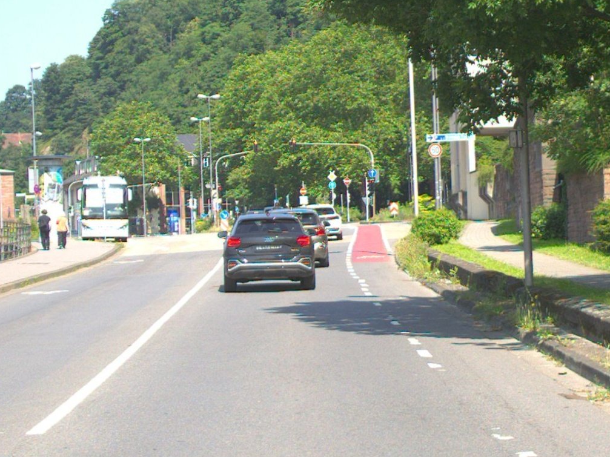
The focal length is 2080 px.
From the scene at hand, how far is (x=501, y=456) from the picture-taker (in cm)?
1302

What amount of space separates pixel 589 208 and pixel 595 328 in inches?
1228

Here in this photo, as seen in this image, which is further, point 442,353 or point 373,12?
point 373,12

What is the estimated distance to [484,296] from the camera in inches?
1299

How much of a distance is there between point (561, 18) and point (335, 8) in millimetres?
3272

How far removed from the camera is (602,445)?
13.6 m

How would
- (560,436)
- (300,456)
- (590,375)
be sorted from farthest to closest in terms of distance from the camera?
(590,375) → (560,436) → (300,456)

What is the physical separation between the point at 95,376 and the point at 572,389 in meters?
4.86

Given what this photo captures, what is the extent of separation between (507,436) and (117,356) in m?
9.03

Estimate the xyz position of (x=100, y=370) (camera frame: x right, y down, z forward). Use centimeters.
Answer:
(-205, 141, 2083)

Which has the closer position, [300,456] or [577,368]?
[300,456]

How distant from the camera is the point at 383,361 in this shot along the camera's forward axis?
21.3m

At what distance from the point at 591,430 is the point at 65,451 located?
147 inches

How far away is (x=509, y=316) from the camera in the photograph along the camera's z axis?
92.9 ft

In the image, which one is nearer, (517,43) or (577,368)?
(577,368)

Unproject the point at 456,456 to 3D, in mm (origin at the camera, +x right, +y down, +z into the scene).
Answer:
(958, 1437, 13135)

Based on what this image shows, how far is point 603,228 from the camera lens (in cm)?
5201

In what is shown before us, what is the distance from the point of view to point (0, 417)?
16.2 m

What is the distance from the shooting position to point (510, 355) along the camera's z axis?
72.9 ft

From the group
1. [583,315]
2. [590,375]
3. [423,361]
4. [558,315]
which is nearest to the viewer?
[590,375]

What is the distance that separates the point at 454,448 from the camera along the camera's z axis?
13.5m

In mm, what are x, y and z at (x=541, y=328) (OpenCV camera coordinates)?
(2772, 1173, 24329)

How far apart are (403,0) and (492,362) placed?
792 centimetres
